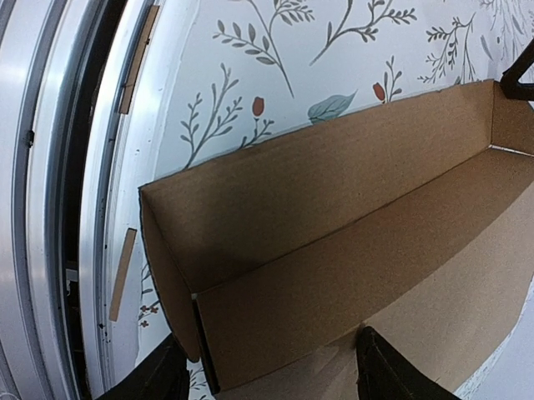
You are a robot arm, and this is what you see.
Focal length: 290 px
**Does the small tan strip at (130,233) appear on the left or right relative to the tool tip?**
left

**What's the range from the camera to the box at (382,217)? I need it in cm.**
14.3cm

**How far should the end effector advance along its axis to be level with the small tan strip at (130,233)? I need it in cm.**
5.0cm

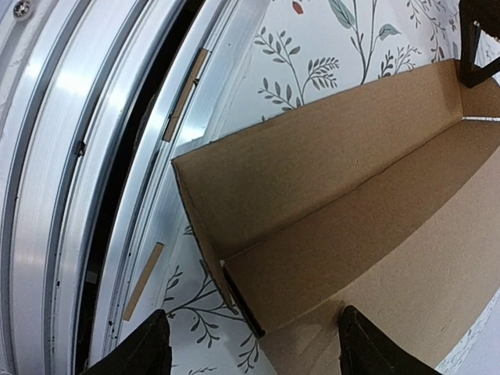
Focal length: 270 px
**Does the box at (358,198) appear on the left or right relative to the tool tip?**
right

**What's the range from the camera to the box? I need it in cm.**
14.4cm

**How far should the end effector advance along its axis to be level with the small tan strip at (158,248)? I need it in cm.**
5.3cm

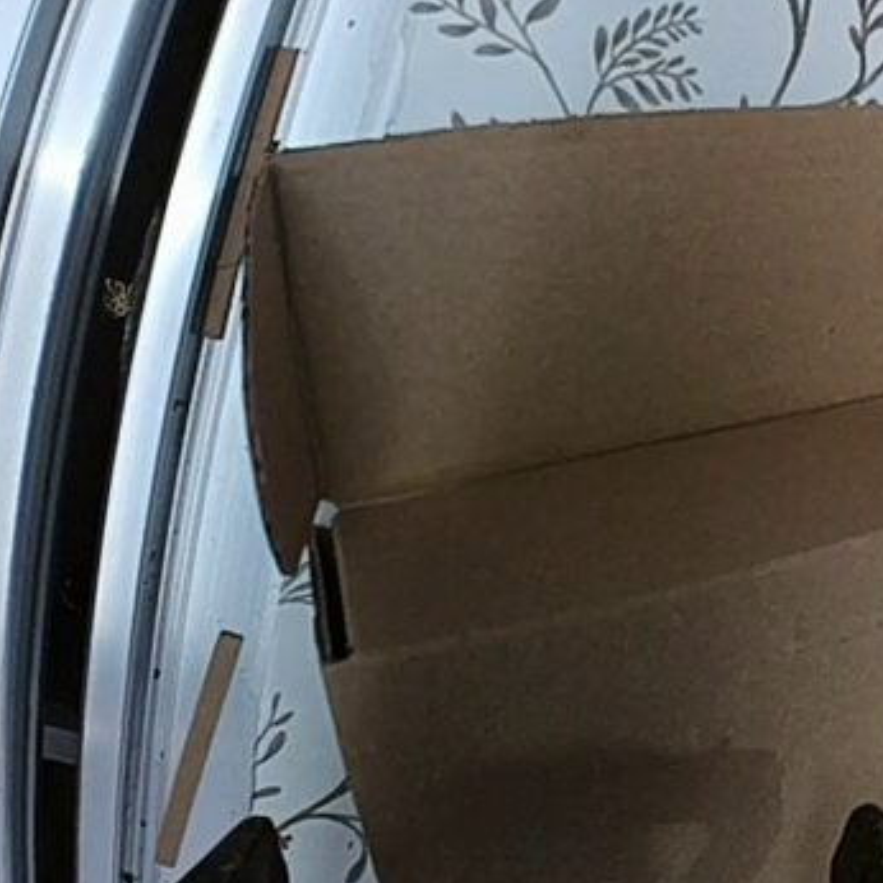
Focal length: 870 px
**Does the box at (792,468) appear on the left or right relative to the tool tip?**
right

**What's the range from the camera to the box? I need it in cm.**
13.0cm

